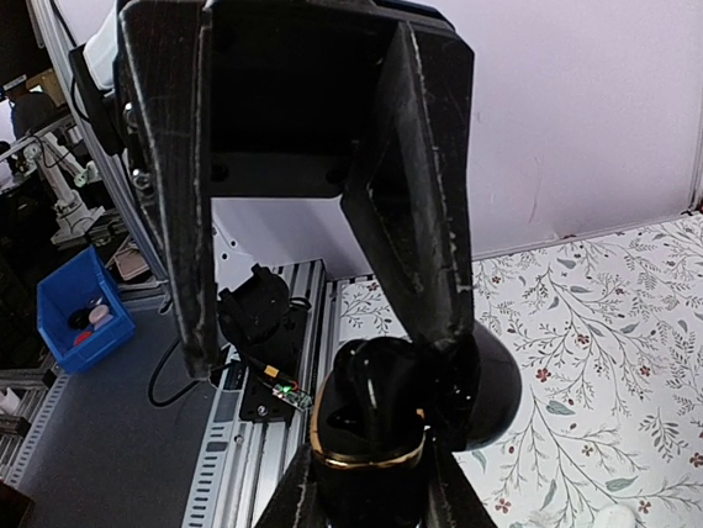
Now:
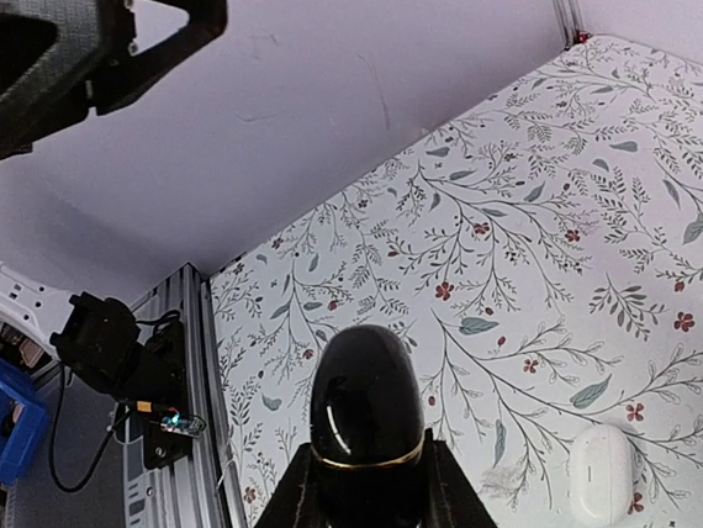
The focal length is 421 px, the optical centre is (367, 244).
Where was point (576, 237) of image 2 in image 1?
[647, 373]
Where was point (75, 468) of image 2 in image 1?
[152, 389]
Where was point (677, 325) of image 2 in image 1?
[692, 460]
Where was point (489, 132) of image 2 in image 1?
[609, 263]
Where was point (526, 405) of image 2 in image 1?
[575, 475]
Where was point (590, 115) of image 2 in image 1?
[688, 282]
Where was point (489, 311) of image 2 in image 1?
[570, 402]
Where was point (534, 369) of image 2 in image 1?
[589, 454]
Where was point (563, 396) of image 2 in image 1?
[601, 478]
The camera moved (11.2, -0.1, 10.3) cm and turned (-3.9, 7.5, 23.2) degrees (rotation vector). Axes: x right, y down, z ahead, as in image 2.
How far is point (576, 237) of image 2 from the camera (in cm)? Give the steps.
Match in image 1: (647, 373)
Lens distortion: too large to triangulate
Estimated depth ≈ 34.0 cm
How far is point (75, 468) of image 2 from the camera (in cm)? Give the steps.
Match in image 1: (152, 389)
Lens distortion: too large to triangulate
Estimated depth ≈ 42.0 cm
